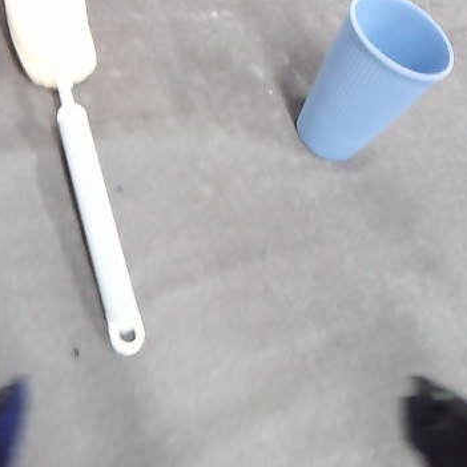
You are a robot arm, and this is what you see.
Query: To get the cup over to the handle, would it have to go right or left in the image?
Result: left
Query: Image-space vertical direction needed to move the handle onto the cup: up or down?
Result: up
